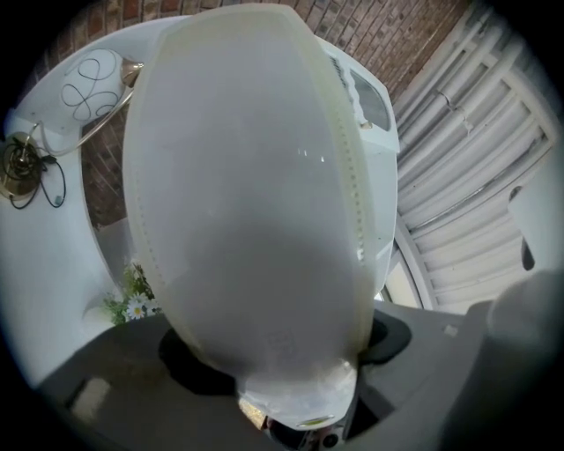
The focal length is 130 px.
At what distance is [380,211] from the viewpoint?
53.2 centimetres

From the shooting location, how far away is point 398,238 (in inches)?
43.41

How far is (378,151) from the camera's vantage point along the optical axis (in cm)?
39.7

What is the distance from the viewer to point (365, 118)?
0.242m

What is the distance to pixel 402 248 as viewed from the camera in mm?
1086

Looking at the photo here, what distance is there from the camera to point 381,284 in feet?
1.933

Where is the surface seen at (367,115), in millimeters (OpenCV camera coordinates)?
(223, -297, 256)

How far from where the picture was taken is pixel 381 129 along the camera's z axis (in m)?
0.290

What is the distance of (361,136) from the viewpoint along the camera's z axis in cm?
25.4

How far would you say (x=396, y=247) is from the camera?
115.3cm
